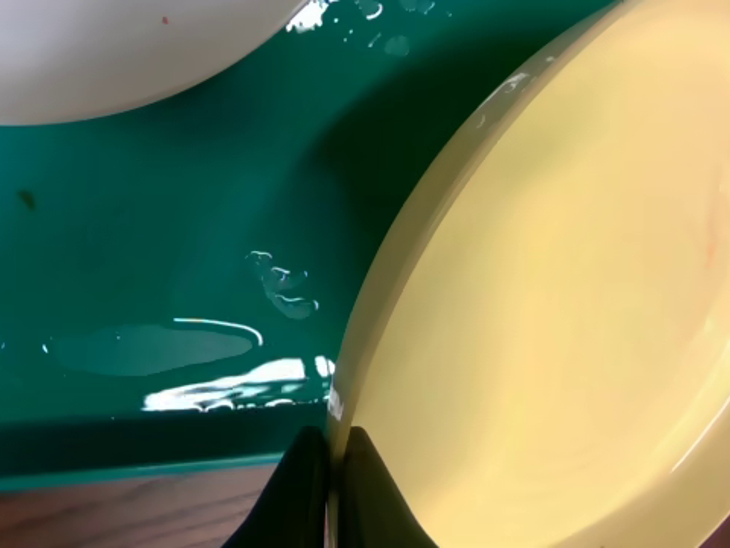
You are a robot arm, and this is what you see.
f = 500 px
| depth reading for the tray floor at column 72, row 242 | 13.5 cm |
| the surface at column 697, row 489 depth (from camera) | 16.9 cm |
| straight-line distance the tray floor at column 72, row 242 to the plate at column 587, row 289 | 14.0 cm |
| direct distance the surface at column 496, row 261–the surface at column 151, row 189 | 9.5 cm |
